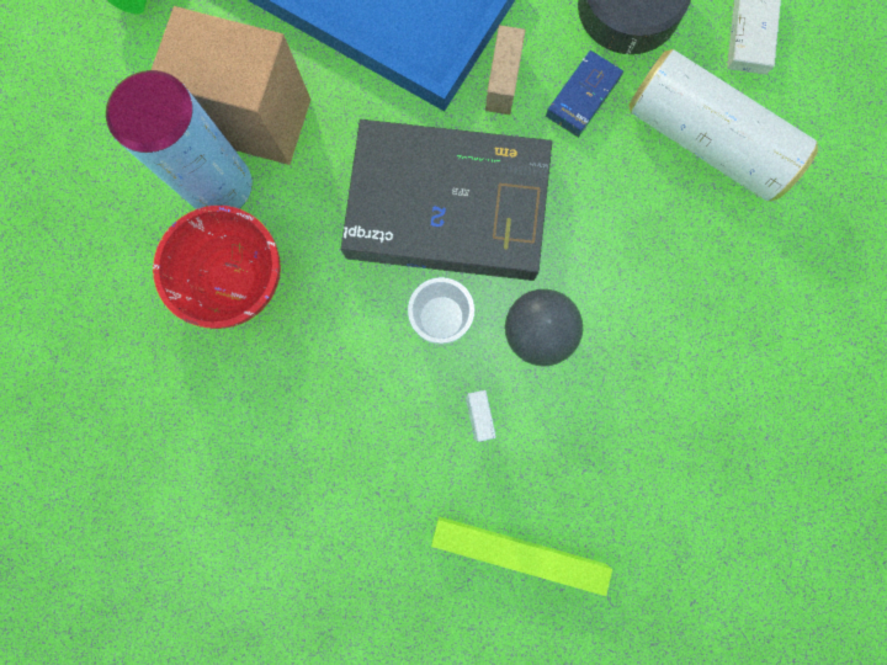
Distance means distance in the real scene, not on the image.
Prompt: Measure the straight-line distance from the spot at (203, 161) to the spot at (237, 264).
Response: 4.0 inches

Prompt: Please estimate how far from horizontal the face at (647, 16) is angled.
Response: 0°

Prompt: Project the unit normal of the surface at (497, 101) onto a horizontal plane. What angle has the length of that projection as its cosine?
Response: 0°

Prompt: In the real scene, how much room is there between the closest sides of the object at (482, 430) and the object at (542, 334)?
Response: 1.5 inches

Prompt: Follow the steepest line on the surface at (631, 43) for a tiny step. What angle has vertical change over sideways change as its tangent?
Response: 90°

